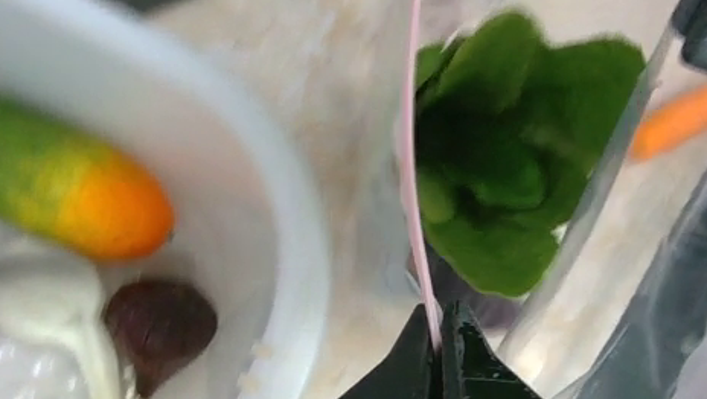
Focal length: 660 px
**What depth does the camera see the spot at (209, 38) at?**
roughly 40.0 centimeters

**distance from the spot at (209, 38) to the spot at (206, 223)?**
roughly 12.5 centimeters

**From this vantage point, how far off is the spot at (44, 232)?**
roughly 31.1 centimeters

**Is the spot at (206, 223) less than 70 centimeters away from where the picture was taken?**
yep

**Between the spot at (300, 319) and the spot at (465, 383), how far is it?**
roughly 14.4 centimeters

